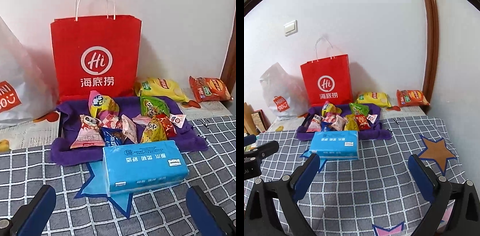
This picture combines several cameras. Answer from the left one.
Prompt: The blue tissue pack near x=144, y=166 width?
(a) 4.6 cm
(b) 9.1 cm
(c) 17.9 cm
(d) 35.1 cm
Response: b

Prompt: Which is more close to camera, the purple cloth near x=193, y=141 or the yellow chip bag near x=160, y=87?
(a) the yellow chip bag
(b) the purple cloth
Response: b

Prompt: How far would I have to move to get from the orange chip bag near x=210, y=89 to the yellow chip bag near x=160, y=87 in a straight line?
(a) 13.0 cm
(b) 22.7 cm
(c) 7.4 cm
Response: b

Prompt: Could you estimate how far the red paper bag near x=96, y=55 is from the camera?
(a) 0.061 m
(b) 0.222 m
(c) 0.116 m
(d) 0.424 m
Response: d

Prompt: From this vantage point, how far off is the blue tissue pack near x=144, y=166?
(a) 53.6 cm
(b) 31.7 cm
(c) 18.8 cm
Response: b

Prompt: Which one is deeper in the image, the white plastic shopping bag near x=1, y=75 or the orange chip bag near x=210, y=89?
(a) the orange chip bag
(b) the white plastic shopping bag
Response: a

